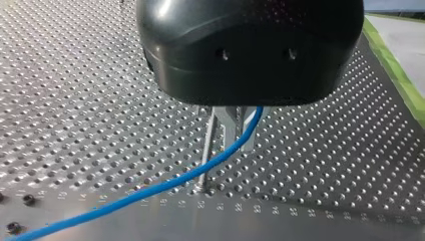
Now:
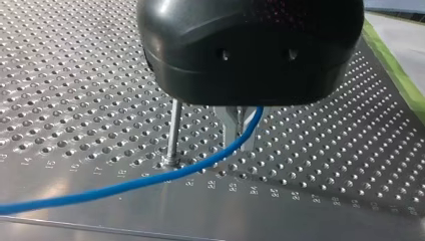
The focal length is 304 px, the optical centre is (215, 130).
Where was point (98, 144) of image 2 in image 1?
[140, 176]
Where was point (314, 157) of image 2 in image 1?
[326, 174]
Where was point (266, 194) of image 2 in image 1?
[285, 213]
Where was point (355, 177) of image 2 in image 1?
[363, 191]
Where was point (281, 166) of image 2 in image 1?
[297, 185]
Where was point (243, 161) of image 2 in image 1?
[264, 183]
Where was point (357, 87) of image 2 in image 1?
[363, 100]
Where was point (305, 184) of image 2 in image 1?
[319, 201]
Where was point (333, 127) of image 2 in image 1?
[342, 143]
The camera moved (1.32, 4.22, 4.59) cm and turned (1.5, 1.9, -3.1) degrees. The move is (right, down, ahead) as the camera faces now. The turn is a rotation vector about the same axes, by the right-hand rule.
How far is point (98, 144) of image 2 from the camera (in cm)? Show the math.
Match in image 1: (140, 176)
Lens distortion: small
Without the rotation = (140, 176) rotated by (-1.5, -1.9, 3.1) degrees = (126, 180)
Shift in y = 180 - 144 = 36 px
Pixels from centre = 180 - 130 = 50 px
Depth = (focal length * move down - pixels from centre * move ahead) / shift = (304 * 4.22 - 50 * 4.59) / 36 = (1282.88 - 229.5) / 36 = 1053.38 / 36 = 29.3 cm
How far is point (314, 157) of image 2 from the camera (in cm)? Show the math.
Match in image 1: (326, 174)
Lens distortion: small
Without the rotation = (326, 174) rotated by (-1.5, -1.9, 3.1) degrees = (312, 187)
Shift in y = 187 - 157 = 30 px
Pixels from centre = 187 - 130 = 57 px
Depth = (focal length * move down - pixels from centre * move ahead) / shift = (304 * 4.22 - 57 * 4.59) / 30 = (1282.88 - 261.63) / 30 = 1021.25 / 30 = 34.0 cm
